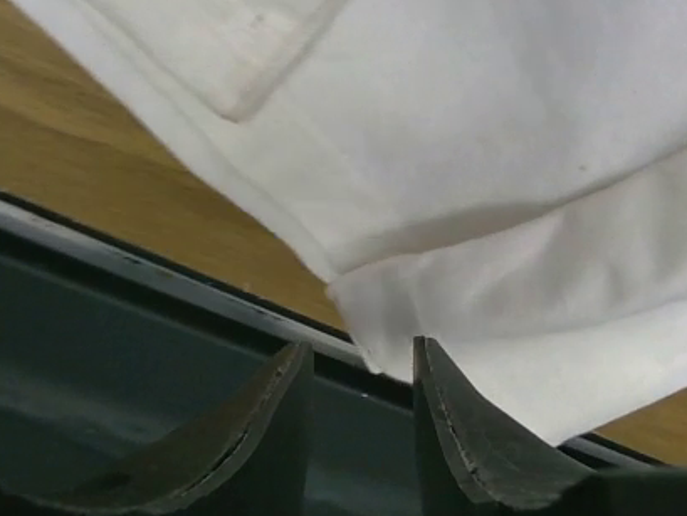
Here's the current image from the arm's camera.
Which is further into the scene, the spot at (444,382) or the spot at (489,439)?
spot at (444,382)
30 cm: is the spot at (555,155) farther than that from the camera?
no
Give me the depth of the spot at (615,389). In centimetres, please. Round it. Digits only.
18
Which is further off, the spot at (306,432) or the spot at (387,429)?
spot at (387,429)
